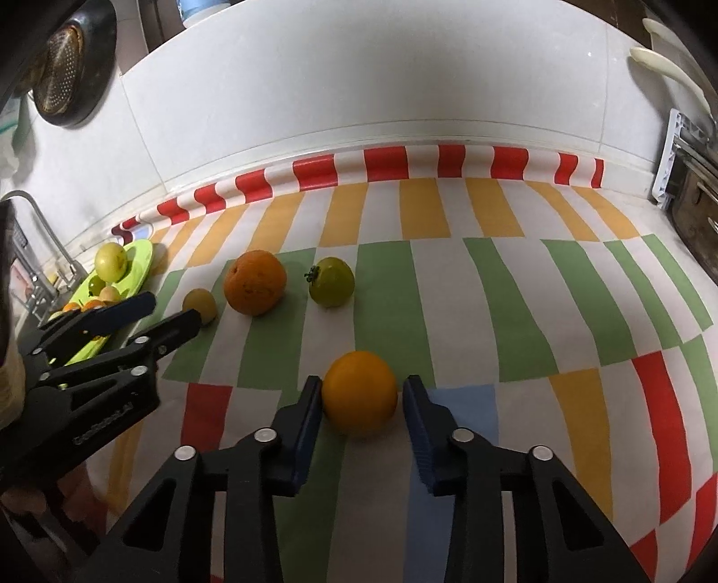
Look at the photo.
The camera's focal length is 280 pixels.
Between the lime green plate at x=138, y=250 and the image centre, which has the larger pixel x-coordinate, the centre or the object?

The centre

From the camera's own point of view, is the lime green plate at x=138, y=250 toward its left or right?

Left

